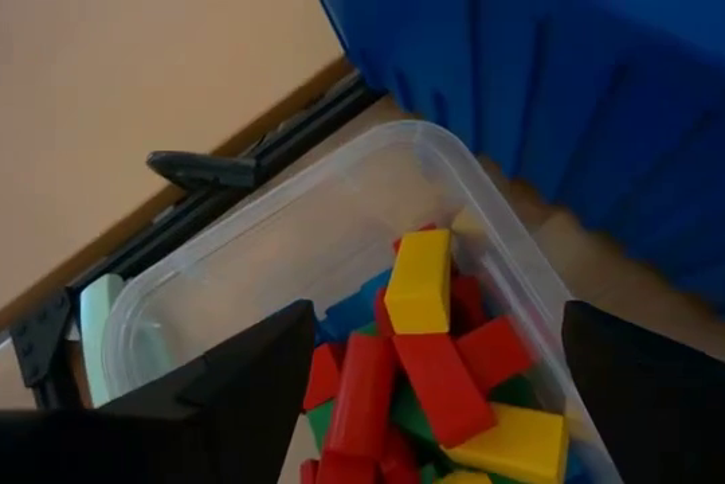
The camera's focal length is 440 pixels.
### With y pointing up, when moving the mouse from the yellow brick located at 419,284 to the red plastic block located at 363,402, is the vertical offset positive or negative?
negative

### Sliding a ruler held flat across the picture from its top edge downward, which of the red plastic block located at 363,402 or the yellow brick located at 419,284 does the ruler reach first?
the yellow brick

